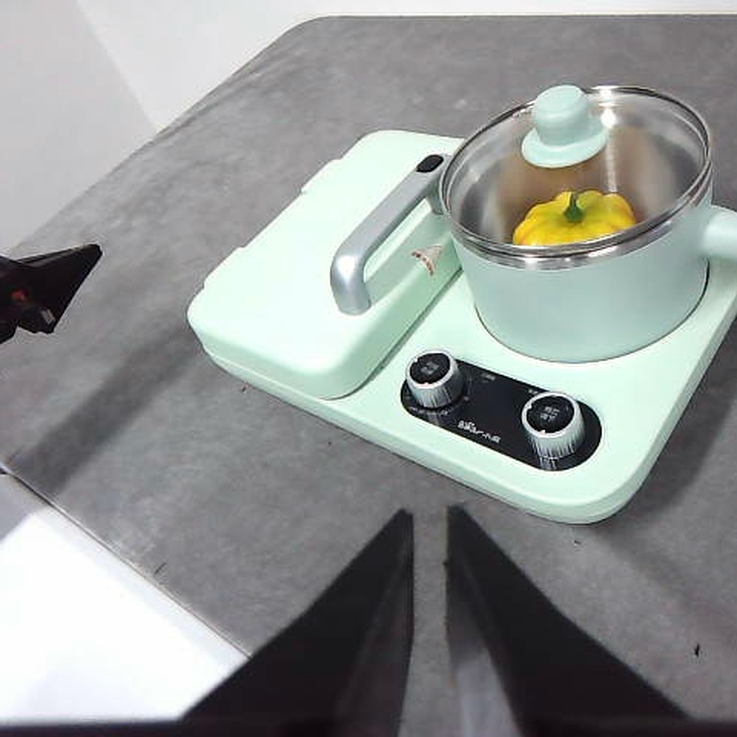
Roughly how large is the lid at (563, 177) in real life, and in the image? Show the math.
Physical size ≈ 15.6 cm
Opposite edges: (442, 177), (710, 177)
Size in pixels = 710 − 442 = 268 px
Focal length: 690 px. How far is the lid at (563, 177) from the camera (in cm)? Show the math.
Distance from the camera = focal length × physical size ÷ size in pixels = 690 × 15.6 ÷ 268 = 40.2 cm
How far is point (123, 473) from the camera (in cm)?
55.5
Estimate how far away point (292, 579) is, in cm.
44.9
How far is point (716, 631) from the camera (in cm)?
36.1
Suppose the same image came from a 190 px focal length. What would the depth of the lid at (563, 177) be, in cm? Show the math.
Distance from the camera = focal length × physical size ÷ size in pixels = 190 × 15.6 ÷ 268 = 11.1 cm
